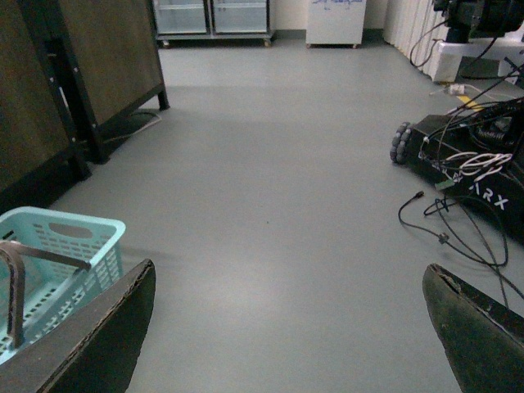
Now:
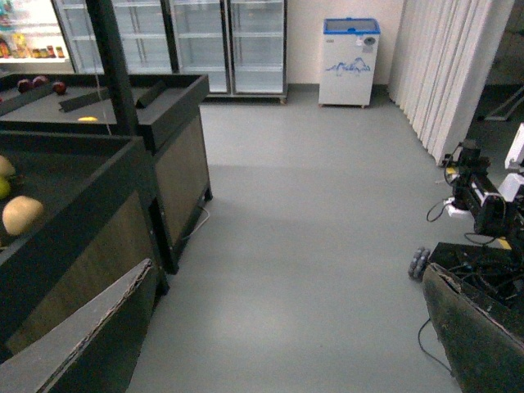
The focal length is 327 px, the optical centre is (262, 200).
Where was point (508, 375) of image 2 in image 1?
on the gripper
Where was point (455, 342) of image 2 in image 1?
on the gripper
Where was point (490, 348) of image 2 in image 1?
on the gripper
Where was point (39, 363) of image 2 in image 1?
on the gripper
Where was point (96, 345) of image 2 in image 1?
on the gripper
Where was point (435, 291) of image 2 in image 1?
on the gripper
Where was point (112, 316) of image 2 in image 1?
on the gripper
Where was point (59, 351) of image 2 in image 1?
on the gripper
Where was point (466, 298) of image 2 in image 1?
on the gripper
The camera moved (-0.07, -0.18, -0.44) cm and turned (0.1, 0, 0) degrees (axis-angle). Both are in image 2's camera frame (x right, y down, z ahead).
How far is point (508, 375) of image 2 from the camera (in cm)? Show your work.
In image 1: it moves with the camera, so can't triangulate
Estimated depth ≈ 7.0 cm
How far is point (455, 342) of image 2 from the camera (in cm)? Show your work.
In image 1: it moves with the camera, so can't triangulate
Estimated depth ≈ 8.6 cm
